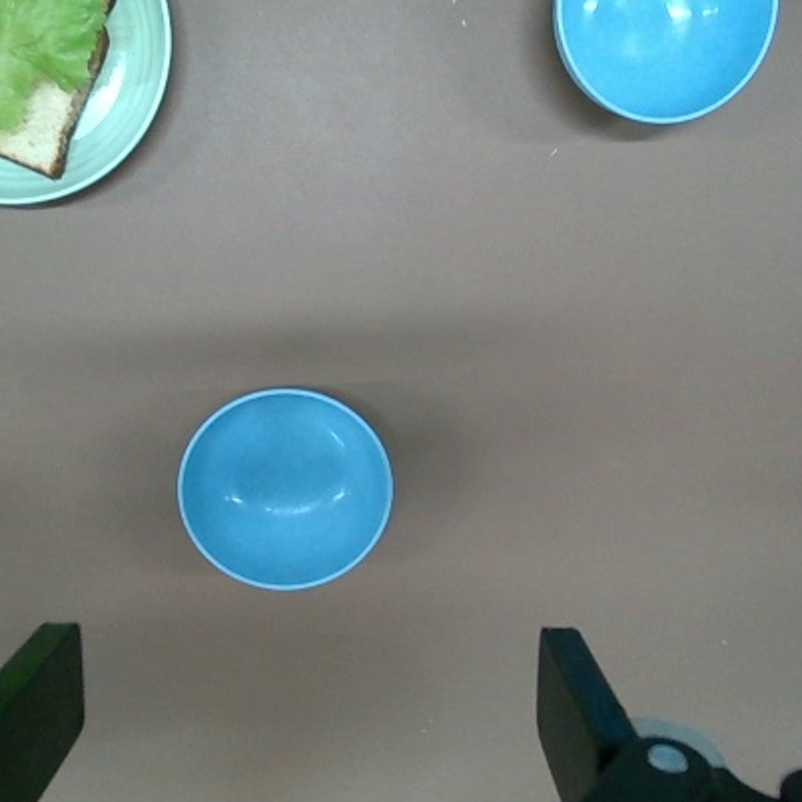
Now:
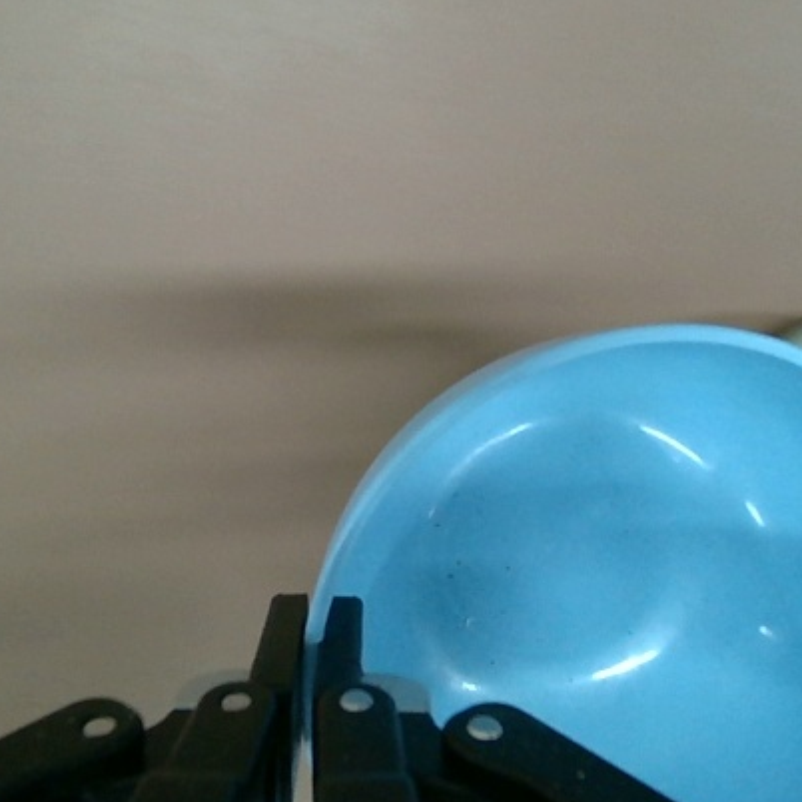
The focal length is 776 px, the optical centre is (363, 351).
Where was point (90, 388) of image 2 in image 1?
[466, 452]
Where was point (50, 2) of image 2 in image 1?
[464, 237]
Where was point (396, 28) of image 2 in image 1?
[651, 244]
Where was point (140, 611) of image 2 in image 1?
[482, 591]
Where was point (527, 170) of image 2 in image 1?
[724, 320]
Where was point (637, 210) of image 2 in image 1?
[788, 340]
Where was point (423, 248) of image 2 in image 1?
[662, 366]
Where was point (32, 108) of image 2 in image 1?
[449, 294]
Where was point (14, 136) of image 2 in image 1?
[438, 309]
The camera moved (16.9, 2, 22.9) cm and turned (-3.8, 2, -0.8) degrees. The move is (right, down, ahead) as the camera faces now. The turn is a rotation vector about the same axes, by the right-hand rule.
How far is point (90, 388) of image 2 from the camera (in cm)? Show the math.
Match in image 1: (466, 452)
Lens distortion: small
With the camera's turn undone = (466, 452) rotated by (3.8, -2, 0.8) degrees = (437, 401)
Disparity in x = 437 - 90 = 347 px
Pixels from centre = 437 - 363 = 74 px
Depth = (focal length * move right - pixels from centre * move ahead) / disparity = (776 * 16.9 - 74 * 22.9) / 347 = (13114.4 - 1694.6) / 347 = 11419.8 / 347 = 32.9 cm
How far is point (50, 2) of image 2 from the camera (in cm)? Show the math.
Match in image 1: (464, 237)
Lens distortion: small
With the camera's turn undone = (464, 237) rotated by (3.8, -2, 0.8) degrees = (440, 186)
Disparity in x = 440 - 50 = 390 px
Pixels from centre = 440 - 363 = 77 px
Depth = (focal length * move right - pixels from centre * move ahead) / disparity = (776 * 16.9 - 77 * 22.9) / 390 = (13114.4 - 1763.3) / 390 = 11351.1 / 390 = 29.1 cm
